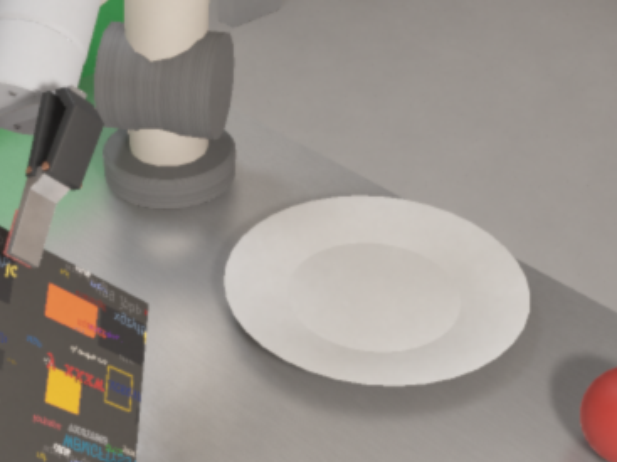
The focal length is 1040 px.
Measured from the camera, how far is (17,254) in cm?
58.1

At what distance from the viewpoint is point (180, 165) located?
1.018 metres

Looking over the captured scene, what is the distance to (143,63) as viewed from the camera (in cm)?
95.7

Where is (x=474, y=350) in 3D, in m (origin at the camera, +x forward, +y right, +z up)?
(0.850, 0.133, -0.096)

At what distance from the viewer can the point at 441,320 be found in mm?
895

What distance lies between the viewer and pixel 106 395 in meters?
0.659

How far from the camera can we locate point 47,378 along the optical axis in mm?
621

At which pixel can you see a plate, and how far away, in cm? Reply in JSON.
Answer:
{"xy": [377, 291], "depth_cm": 92.2}

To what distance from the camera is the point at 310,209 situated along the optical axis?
0.996 meters

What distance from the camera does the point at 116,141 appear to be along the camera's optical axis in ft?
3.442

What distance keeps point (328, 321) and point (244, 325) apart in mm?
76

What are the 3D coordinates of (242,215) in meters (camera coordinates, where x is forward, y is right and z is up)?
(1.014, -0.064, 0.015)
